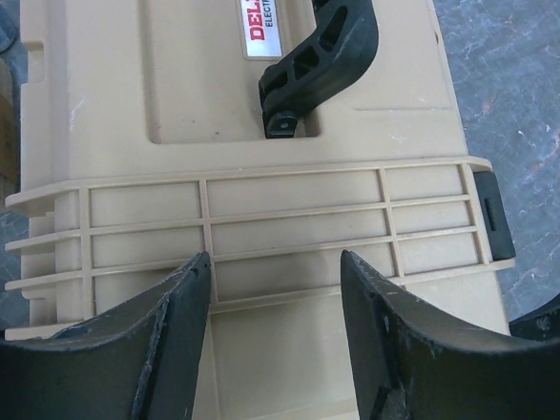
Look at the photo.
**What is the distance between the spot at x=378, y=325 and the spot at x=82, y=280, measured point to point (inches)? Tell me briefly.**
roughly 4.3 inches

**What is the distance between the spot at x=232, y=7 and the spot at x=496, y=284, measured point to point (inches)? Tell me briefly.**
roughly 7.8 inches

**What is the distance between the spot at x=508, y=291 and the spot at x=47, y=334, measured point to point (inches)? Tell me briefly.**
roughly 18.2 inches

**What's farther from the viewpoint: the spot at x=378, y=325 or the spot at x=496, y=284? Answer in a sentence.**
The spot at x=496, y=284 is the more distant one.

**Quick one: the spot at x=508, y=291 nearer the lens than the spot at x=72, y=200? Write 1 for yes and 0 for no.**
0

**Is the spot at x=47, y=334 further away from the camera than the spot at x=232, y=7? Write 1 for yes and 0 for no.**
0

